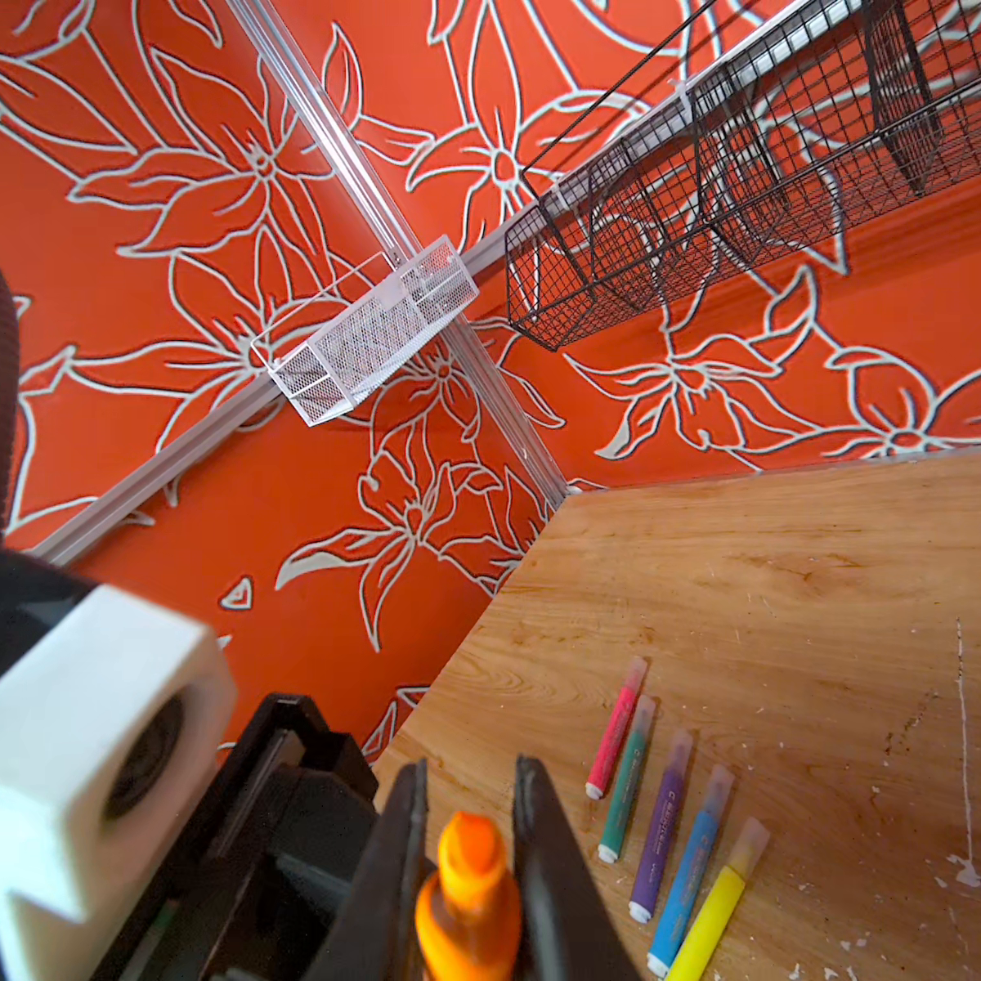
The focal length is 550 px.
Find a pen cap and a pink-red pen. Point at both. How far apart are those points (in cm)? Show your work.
Pen cap: pixel (754, 835), depth ≈ 37.7 cm
Pink-red pen: pixel (606, 758), depth ≈ 48.4 cm
Difference across the image ≈ 7.5 cm
Depth difference = 48.4 − 37.7 = 10.7 cm
Total distance = √(difference across the image² + depth difference²) = √(7.5² + 10.7²) = 13.1 cm
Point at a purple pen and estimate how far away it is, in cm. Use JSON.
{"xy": [672, 791], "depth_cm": 42.7}
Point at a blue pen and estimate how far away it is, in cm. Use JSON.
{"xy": [694, 863], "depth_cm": 38.0}
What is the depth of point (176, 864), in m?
0.126
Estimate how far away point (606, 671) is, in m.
0.580
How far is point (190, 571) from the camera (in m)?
0.641
